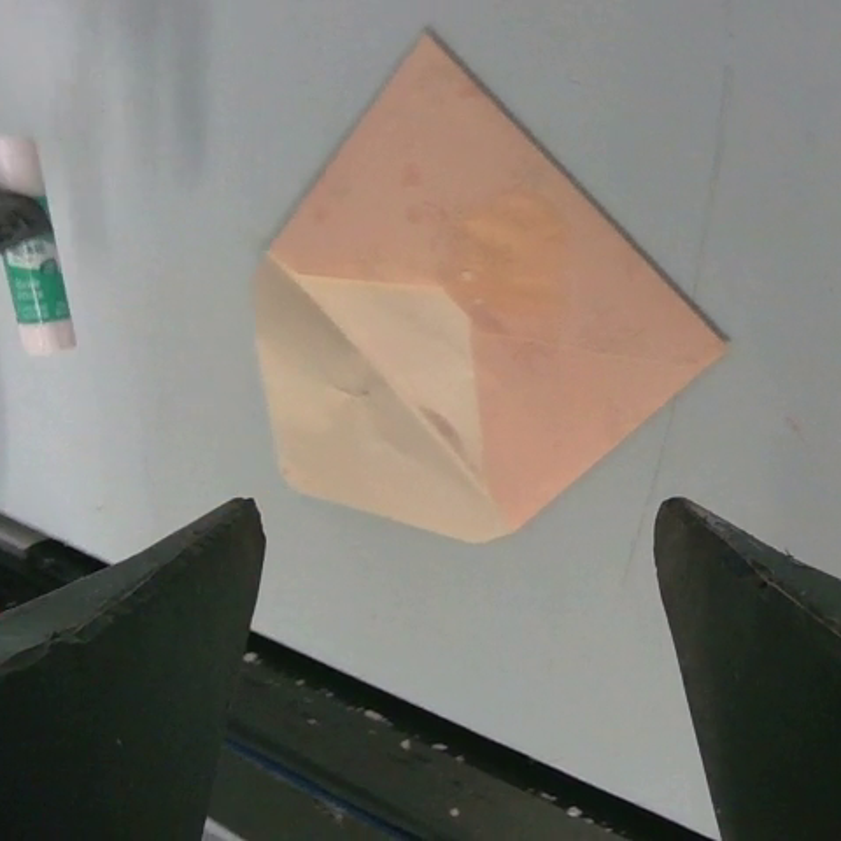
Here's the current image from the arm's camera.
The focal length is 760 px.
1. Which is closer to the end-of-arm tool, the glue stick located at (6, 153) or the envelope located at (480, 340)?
the envelope
